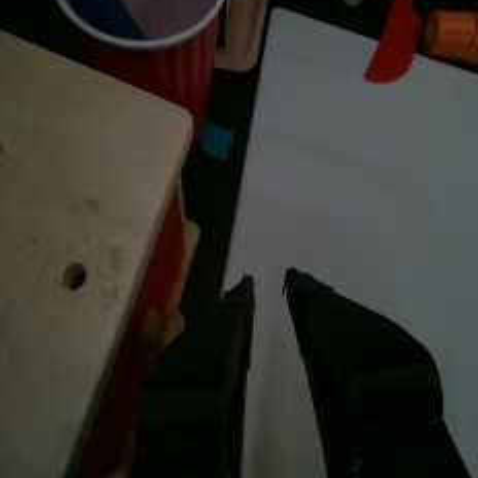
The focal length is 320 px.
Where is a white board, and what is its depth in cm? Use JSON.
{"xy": [382, 217], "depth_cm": 26.7}
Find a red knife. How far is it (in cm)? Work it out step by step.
Pixel: (398, 31)
Edge pixels: (387, 23), (418, 34)
Apparent span = sqrt((418 - 387)**2 + (34 - 23)**2) = 33 px
True span ~ 3.6 cm
Distance from the camera = focal length * true span / apparent span = 320 * 3.6 / 33 = 34.9 cm
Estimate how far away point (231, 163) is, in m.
0.267
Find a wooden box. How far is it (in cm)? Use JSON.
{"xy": [73, 217], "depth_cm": 12.6}
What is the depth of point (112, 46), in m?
0.161
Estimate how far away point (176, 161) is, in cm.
14.4
